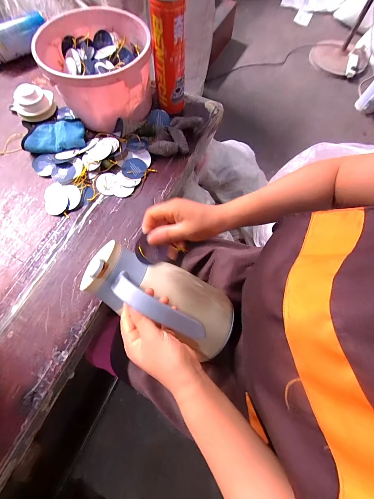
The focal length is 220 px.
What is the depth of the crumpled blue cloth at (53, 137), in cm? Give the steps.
Endpoints: (21, 143), (85, 132)
Actual span ≈ 14.4 cm
Apparent span = √((85 − 21)² + (143 − 132)²) = 65 px
Depth = focal length × actual span / apparent span = 220 × 14.4 / 65 = 48.7 cm
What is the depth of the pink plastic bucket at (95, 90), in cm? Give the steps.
Endpoints: (92, 6), (93, 130)
Actual span ≈ 27.5 cm
Apparent span = √((93 − 92)² + (130 − 6)²) = 124 px
Depth = focal length × actual span / apparent span = 220 × 27.5 / 124 = 48.8 cm
